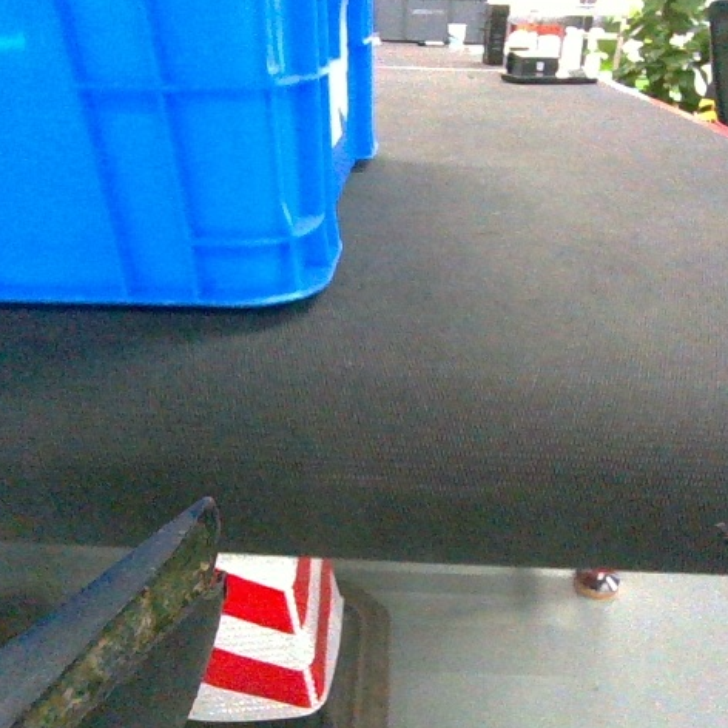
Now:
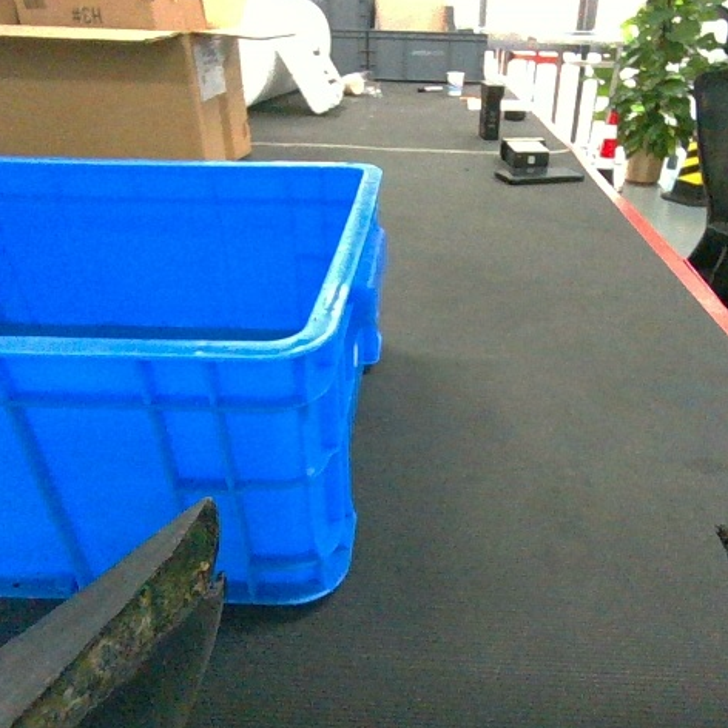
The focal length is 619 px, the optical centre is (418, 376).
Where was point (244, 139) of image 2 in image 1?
hidden
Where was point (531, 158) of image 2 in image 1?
[539, 64]
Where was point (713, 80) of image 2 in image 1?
[726, 12]
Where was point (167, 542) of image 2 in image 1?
on the gripper
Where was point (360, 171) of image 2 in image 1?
out of view
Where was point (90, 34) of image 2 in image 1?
out of view
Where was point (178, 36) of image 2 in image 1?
out of view
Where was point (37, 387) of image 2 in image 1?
out of view
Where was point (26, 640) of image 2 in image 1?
on the gripper
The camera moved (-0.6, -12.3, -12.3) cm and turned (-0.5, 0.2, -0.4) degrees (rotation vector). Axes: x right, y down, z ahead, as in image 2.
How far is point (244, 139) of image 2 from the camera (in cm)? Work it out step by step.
Same point in image 1: hidden, so can't triangulate
Depth by eye ≈ 126.4 cm
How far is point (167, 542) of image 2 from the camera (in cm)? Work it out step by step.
Same point in image 1: it moves with the camera, so can't triangulate
Depth by eye ≈ 8.6 cm
